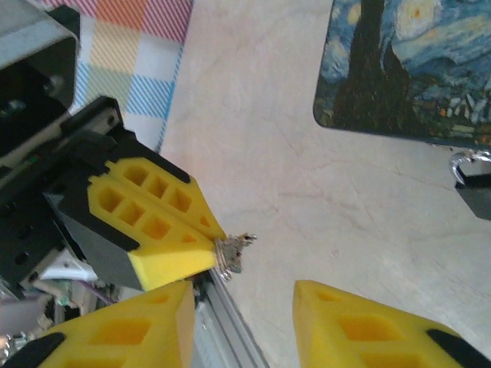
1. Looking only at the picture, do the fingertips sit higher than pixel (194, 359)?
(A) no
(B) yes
(B) yes
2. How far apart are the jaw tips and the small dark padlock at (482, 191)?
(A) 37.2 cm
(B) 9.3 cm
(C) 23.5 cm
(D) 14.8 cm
(D) 14.8 cm
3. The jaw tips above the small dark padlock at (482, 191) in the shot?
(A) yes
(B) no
(B) no
